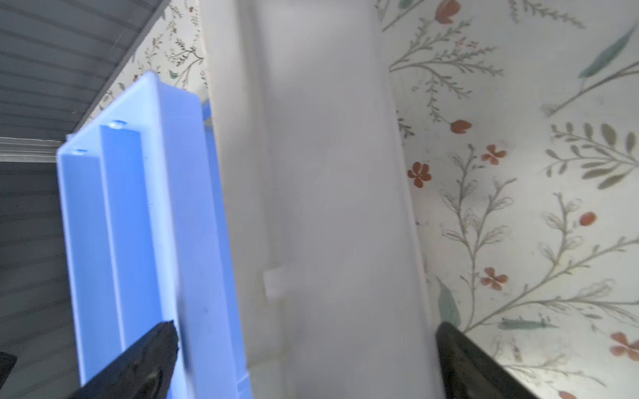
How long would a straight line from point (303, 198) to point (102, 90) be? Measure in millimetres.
About 654 mm.

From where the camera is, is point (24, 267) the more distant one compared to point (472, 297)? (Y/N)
Y.

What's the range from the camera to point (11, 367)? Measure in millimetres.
Somewhere near 222 mm.

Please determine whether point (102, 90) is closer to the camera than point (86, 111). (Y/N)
Y.

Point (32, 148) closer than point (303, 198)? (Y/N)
N.

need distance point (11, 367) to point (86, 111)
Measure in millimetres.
Looks like 615 mm.

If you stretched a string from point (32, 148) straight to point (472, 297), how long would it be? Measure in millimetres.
Straight line: 1037 mm.

